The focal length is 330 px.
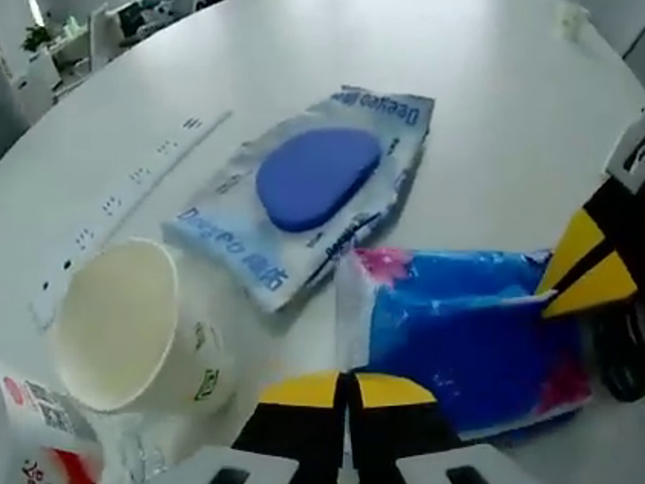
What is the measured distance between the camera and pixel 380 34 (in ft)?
1.236

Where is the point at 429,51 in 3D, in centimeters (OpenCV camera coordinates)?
(12.5, -23.2, 33.2)

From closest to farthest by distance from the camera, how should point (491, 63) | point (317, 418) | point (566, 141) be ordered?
point (317, 418), point (566, 141), point (491, 63)

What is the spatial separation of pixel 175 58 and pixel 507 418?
2.177 feet

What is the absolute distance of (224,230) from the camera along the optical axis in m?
0.215

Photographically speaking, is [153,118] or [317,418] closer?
[317,418]

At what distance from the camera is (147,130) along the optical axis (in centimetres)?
34.8

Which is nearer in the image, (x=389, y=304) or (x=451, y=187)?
(x=389, y=304)

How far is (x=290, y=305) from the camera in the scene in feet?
0.630

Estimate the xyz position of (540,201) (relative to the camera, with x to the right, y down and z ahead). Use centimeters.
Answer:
(15.4, -2.7, 19.4)

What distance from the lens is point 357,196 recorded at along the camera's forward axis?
21.4cm

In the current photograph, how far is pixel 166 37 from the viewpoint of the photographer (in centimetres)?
63.0

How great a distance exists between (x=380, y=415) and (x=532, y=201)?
0.193 m

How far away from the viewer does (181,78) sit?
1.367 feet

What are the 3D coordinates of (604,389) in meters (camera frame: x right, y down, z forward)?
(0.156, 0.091, 0.120)

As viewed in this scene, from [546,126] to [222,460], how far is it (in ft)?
1.056

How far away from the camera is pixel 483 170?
21.8 centimetres

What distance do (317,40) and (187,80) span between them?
19.8 centimetres

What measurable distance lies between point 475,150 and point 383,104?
0.087 metres

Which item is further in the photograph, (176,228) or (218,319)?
(176,228)

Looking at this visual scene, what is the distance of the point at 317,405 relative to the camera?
0.278ft

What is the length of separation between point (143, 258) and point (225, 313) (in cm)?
7.9

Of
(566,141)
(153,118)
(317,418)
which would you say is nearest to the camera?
(317,418)
